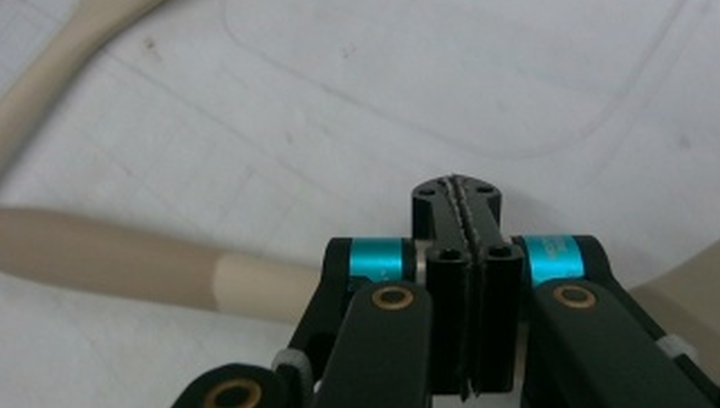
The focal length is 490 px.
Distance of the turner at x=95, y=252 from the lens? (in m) roughly 0.145m
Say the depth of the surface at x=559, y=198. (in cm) roughly 10.3cm
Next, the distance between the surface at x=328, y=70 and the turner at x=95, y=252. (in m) roughly 0.085m
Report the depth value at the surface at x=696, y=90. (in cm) roughly 9.7cm
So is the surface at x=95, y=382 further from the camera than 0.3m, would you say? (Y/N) N
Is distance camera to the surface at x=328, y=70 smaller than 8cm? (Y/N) N
